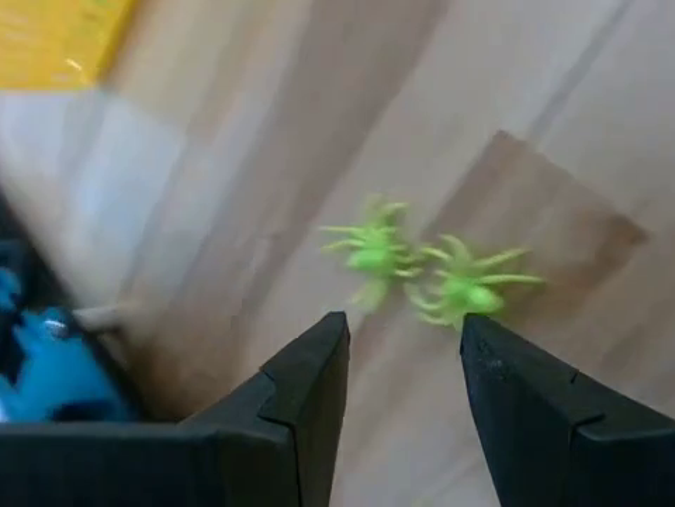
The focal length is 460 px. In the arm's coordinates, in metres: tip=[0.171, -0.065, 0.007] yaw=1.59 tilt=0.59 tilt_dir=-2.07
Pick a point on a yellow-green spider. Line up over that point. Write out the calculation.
Yellow-green spider: at (467, 296)
Where the gripper would land: (444, 319)
Gap right in the image ≈ 0.007 m
Gap up in the image ≈ 0.007 m
Image right, in the arm's axes = (cos(yaw), sin(yaw)) = (cos(1.59), sin(1.59)) = (-0.019, 1.000)
Image up, in the arm's axes = (-sin(yaw), cos(yaw)) = (-1.000, -0.019)
Move = gap right * image right + gap up * image up = 0.007 * (-0.019, 1.000) + 0.007 * (-1.000, -0.019) = (-0.007, 0.007) m
Target = tip + move = (0.171, -0.065) + (-0.007, 0.007) = (0.164, -0.058) m
Distance to move = sqrt((-0.007)^2 + 0.007^2) = 0.010 m
Lined up already (within 0.02 m)? 0.010 < 0.02, so yes
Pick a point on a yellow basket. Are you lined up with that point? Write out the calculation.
Yellow basket: at (14, 44)
Where the gripper would land: (444, 319)
Gap right in the image ≈ -0.151 m
Gap up in the image ≈ 0.093 m
Image right, in the arm's axes = (cos(yaw), sin(yaw)) = (cos(1.59), sin(1.59)) = (-0.019, 1.000)
Image up, in the arm's axes = (-sin(yaw), cos(yaw)) = (-1.000, -0.019)
Move = gap right * image right + gap up * image up = -0.151 * (-0.019, 1.000) + 0.093 * (-1.000, -0.019) = (-0.090, -0.153) m
Target = tip + move = (0.171, -0.065) + (-0.090, -0.153) = (0.081, -0.218) m
Distance to move = sqrt((-0.090)^2 + (-0.153)^2) = 0.178 m
Lined up (within 0.02 m)? 0.178 >= 0.02, so no
